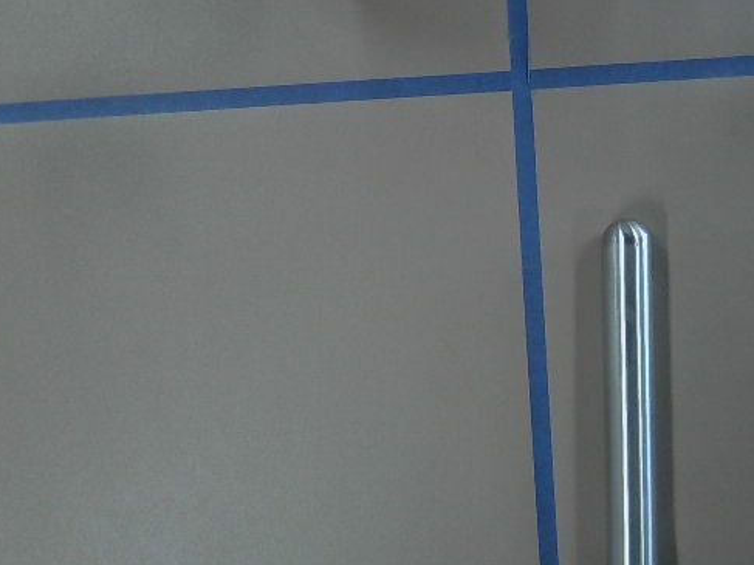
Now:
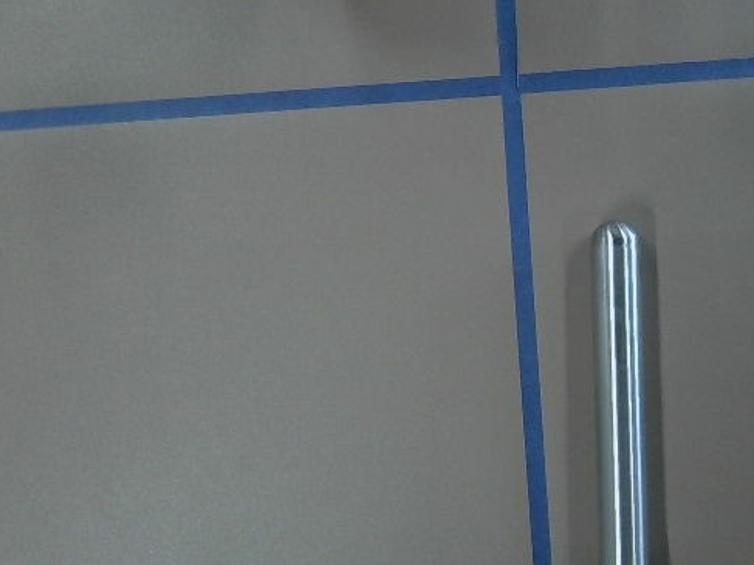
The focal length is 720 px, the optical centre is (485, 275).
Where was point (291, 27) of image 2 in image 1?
[299, 20]
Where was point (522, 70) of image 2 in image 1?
[533, 65]
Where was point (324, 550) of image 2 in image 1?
[329, 550]
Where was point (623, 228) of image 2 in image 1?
[634, 227]
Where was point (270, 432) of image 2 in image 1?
[275, 431]
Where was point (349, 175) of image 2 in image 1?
[356, 171]
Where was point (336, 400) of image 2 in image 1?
[342, 398]
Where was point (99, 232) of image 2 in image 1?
[103, 227]
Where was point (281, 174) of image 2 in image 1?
[287, 169]
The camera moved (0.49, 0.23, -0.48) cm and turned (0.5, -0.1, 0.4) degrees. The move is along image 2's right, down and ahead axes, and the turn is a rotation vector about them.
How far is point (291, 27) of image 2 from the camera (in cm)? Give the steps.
In image 1: (299, 20)
Lens distortion: small
With the camera's turn undone = (299, 20) rotated by (-0.5, 0.1, -0.4) degrees = (299, 28)
Disparity in x = 299 - 291 = 8 px, too small to triangulate
Estimated depth: about 36.4 cm
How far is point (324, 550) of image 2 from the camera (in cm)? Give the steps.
In image 1: (329, 550)
Lens distortion: small
With the camera's turn undone = (329, 550) rotated by (-0.5, 0.1, -0.4) degrees = (332, 558)
Disparity in x = 332 - 324 = 8 px, too small to triangulate
Estimated depth: about 38.1 cm
